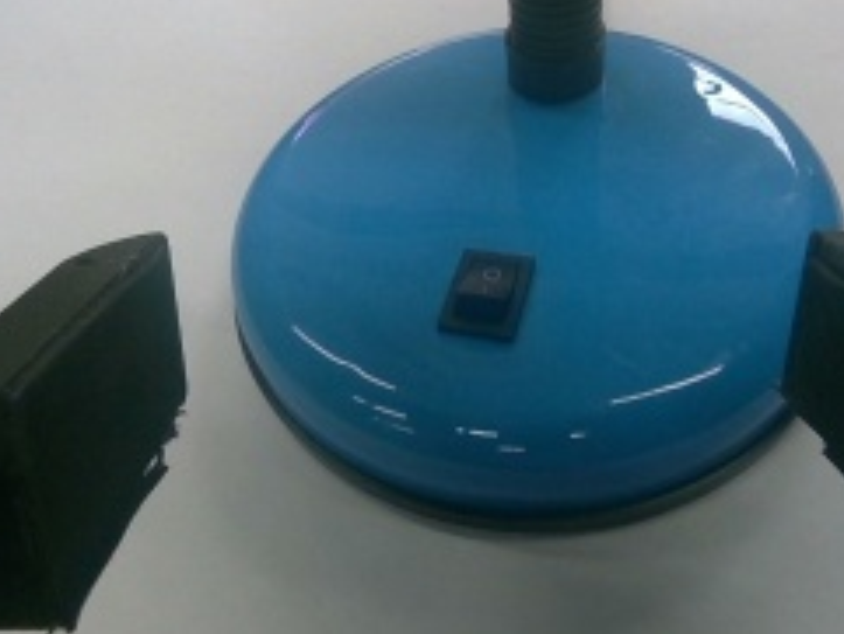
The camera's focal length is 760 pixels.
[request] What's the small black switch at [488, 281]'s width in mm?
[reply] 14 millimeters
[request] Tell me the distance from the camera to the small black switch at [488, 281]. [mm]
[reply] 152 millimeters
